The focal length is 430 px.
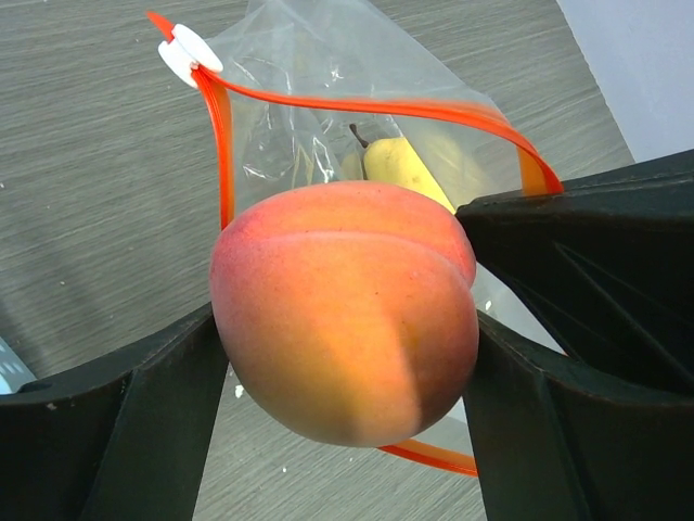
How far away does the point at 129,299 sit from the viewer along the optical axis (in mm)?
274

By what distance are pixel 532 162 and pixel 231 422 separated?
25.1 centimetres

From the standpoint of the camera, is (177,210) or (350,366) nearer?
(350,366)

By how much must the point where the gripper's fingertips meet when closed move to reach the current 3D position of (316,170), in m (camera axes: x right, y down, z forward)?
(-0.023, -0.089, 0.188)

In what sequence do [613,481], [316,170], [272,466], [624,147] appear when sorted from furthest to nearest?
1. [624,147]
2. [316,170]
3. [272,466]
4. [613,481]

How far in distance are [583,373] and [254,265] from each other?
0.075m

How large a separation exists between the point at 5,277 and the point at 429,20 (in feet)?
1.363

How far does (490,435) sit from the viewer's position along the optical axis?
0.110 meters

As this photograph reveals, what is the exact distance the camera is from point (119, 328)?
0.884 feet

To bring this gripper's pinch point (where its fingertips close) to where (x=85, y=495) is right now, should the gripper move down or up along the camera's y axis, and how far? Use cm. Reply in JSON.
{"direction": "down", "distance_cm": 2.1}

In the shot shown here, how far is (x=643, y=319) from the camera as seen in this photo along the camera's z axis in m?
0.101

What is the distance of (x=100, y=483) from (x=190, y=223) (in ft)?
0.807

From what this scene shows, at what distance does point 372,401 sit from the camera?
97 millimetres

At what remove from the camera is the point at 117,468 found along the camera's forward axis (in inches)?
2.95

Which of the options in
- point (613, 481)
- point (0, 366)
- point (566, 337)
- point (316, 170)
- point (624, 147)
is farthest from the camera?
point (624, 147)

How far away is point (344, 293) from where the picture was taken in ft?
0.311

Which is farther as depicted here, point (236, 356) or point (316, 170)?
point (316, 170)

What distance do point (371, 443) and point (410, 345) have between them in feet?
0.095

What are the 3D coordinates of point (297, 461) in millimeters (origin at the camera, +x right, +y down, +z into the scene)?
(-35, 139, 294)

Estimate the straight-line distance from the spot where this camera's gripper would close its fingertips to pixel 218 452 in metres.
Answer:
0.186

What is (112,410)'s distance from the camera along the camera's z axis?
0.239 ft

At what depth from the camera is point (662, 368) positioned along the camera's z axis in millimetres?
101

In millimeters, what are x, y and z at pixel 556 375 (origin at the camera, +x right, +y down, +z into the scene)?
(41, 22, 83)

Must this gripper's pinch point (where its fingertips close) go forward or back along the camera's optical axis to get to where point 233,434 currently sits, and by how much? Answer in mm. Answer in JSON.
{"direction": "forward", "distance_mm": 133}

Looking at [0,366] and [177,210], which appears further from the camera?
[177,210]

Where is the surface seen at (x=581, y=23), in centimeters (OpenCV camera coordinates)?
(28.6, -29.1, 51.3)

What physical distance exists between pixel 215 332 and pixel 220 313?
2.4cm
